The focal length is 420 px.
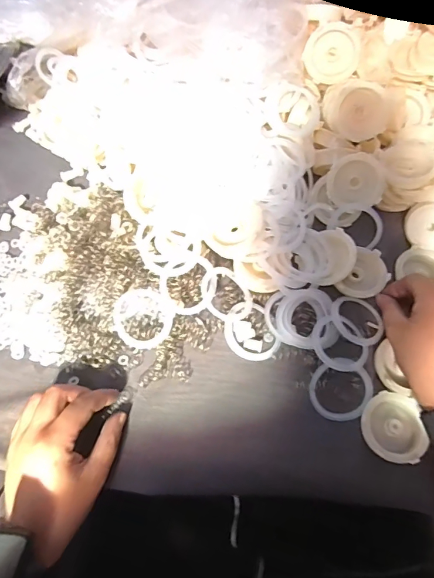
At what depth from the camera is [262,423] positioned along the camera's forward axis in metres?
0.358

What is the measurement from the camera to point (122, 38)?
1.376ft

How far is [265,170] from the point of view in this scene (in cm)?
39.7

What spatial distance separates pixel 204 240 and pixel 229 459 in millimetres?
190

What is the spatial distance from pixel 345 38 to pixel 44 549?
0.507 metres

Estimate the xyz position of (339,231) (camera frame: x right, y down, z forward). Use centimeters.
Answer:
(11.4, -5.3, 39.2)

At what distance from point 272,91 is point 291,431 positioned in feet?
1.056

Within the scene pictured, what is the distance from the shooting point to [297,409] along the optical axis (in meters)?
0.363

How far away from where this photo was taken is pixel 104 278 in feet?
1.301

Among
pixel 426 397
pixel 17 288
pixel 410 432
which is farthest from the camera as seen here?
pixel 17 288

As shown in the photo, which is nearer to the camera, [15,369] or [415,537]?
[15,369]

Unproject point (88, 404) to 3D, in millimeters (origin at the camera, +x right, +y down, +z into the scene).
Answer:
(-99, 89, 326)

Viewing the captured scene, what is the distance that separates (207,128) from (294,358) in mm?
239

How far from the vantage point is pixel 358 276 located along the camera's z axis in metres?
0.415

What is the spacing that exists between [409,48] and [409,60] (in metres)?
0.011

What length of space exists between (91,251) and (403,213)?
1.049 ft

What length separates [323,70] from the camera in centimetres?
43.8

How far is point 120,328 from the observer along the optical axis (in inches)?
14.94

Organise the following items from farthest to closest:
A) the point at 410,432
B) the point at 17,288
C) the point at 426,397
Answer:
1. the point at 17,288
2. the point at 410,432
3. the point at 426,397

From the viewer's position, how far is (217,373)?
373mm

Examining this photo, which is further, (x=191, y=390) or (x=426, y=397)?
(x=191, y=390)

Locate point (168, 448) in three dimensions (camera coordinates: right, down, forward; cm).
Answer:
(-4.0, 13.1, 34.8)

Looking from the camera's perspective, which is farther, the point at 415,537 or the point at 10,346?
the point at 415,537
